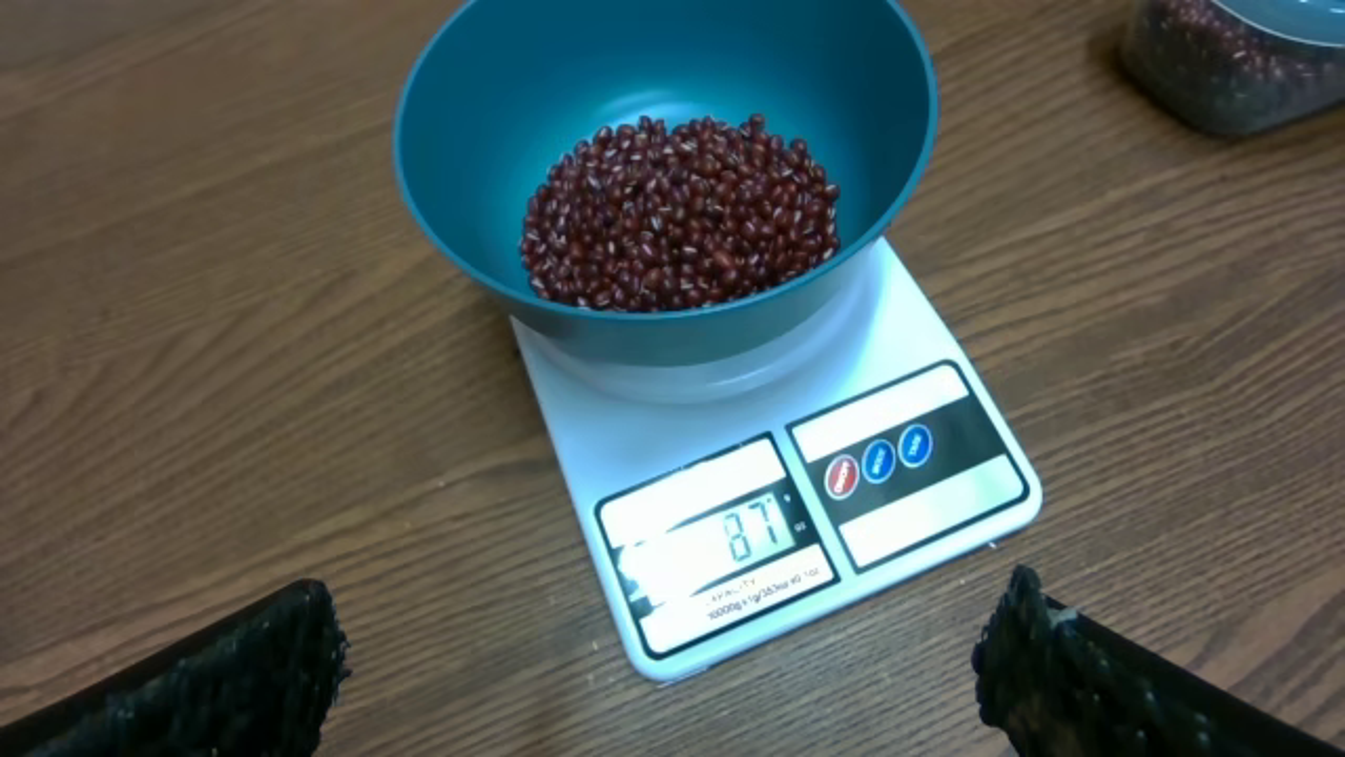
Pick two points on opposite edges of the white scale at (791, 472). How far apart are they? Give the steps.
True span ~ 15.0 cm
Opposite edges: (576, 508), (971, 368)
Span in pixels = sqrt((971 - 576)**2 + (508 - 368)**2) = 419 px
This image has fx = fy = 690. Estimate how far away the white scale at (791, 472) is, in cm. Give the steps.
Depth = focal length * true span / span in pixels = 690 * 15.0 / 419 = 24.7 cm
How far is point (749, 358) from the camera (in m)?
0.235
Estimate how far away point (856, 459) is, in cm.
23.7
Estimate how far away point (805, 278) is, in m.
0.174
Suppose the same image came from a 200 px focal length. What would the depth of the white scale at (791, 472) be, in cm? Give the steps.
Depth = focal length * true span / span in pixels = 200 * 15.0 / 419 = 7.2 cm
